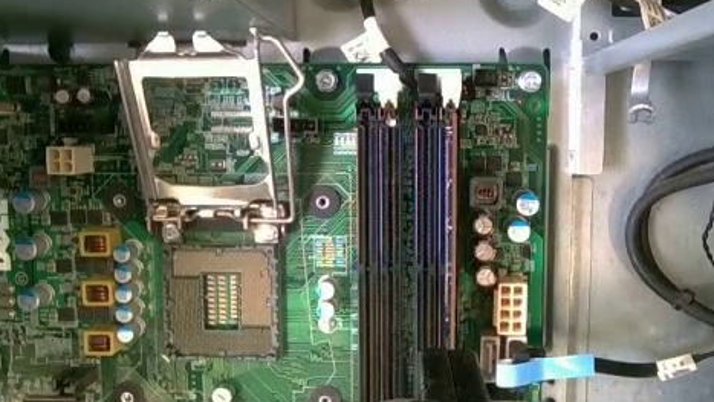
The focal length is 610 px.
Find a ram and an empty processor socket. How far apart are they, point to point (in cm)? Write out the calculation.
Ram: pixel (428, 234), depth ≈ 21.2 cm
Empty processor socket: pixel (223, 298), depth ≈ 22.1 cm
Gap in the image plane ≈ 7.8 cm
Depth gap = 22.1 − 21.2 = 0.9 cm
Total distance = √(gap in the image plane² + depth gap²) = √(7.8² + 0.9²) = 7.9 cm
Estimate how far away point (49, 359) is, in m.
0.225
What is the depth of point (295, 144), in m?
0.216
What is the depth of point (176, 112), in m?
0.216
